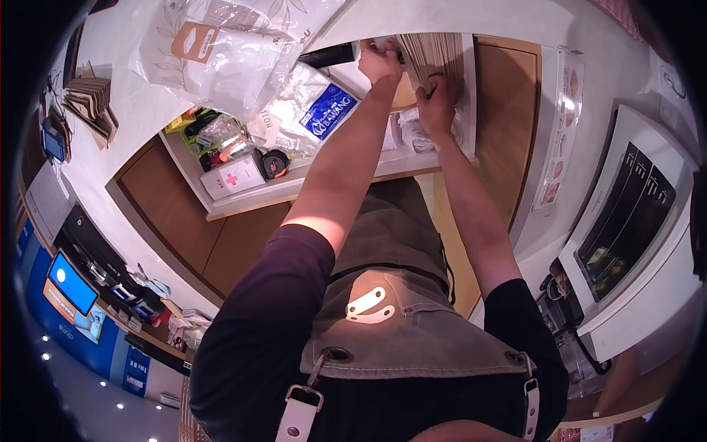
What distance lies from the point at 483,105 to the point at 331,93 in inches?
15.14

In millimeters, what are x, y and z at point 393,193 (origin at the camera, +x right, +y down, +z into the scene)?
(83, -80, 607)

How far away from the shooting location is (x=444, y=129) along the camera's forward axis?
1.353 ft

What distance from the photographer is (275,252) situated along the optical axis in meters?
0.196

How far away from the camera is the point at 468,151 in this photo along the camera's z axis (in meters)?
0.556

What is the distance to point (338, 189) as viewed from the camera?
271 mm

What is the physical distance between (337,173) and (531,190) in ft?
1.199

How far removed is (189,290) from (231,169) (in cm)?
37.7

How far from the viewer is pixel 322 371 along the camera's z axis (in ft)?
0.460

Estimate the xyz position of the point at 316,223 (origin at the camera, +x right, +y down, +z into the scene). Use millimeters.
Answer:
(-47, 1, 228)

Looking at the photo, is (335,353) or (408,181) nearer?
(335,353)

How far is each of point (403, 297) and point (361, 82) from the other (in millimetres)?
514

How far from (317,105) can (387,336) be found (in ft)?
1.680

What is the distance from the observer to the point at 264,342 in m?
0.140

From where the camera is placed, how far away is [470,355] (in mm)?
166

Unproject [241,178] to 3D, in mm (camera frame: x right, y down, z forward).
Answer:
(-368, -135, 609)

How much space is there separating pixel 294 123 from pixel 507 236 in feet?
1.791

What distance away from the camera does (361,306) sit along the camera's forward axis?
11.54 inches

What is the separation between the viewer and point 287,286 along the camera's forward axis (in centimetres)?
18.1

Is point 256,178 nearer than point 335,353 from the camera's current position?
No
